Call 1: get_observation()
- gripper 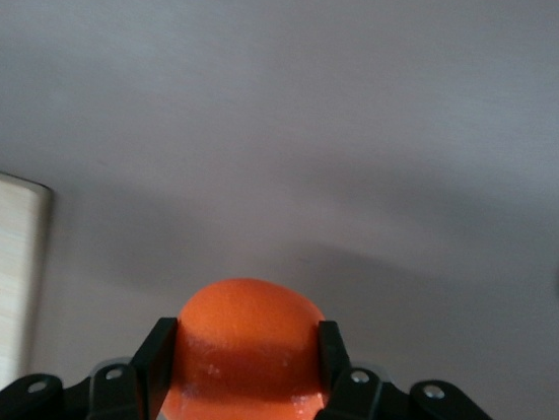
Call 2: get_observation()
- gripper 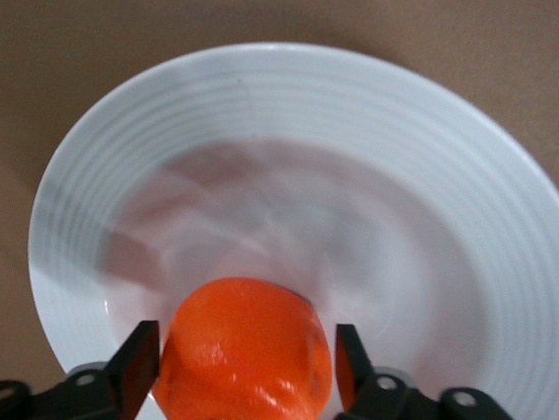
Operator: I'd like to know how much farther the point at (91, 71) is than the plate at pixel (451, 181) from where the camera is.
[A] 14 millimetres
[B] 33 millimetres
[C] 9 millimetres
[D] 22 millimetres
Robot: B
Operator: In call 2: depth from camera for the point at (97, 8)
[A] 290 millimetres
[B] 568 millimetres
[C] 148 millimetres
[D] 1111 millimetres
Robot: C
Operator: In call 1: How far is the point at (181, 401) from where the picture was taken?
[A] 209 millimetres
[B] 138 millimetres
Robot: B
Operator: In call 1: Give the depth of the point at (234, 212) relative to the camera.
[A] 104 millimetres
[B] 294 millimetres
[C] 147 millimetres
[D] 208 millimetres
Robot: B
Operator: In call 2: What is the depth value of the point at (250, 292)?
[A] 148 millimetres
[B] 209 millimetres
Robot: A
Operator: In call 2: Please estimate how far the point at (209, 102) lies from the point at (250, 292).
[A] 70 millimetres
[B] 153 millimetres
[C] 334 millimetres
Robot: A
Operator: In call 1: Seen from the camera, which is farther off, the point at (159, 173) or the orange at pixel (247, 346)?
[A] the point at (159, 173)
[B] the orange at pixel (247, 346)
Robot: A
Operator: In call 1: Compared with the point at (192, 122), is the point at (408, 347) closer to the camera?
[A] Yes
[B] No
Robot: B
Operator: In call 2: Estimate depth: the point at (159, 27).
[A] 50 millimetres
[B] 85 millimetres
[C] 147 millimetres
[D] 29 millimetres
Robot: C
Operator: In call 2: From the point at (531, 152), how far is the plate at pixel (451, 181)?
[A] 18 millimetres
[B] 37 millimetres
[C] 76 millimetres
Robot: B
